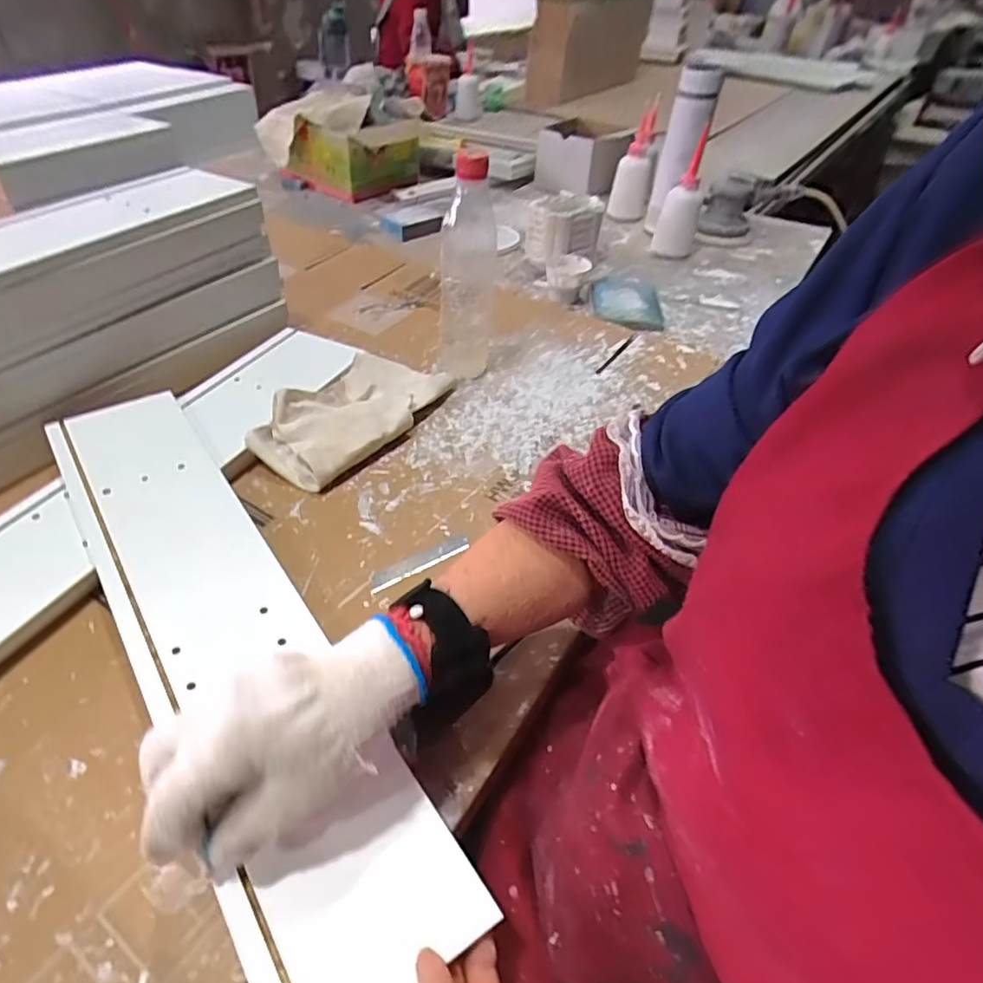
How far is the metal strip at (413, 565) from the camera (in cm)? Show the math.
Edges: (370, 586), (468, 540)
Actual span ≈ 9.4 cm
Apparent span = √((468 − 370)² + (586 − 540)²) = 108 px
Focal length ≈ 570 px
Depth = focal length × actual span ÷ apparent span = 570 × 9.4 ÷ 108 = 49.6 cm
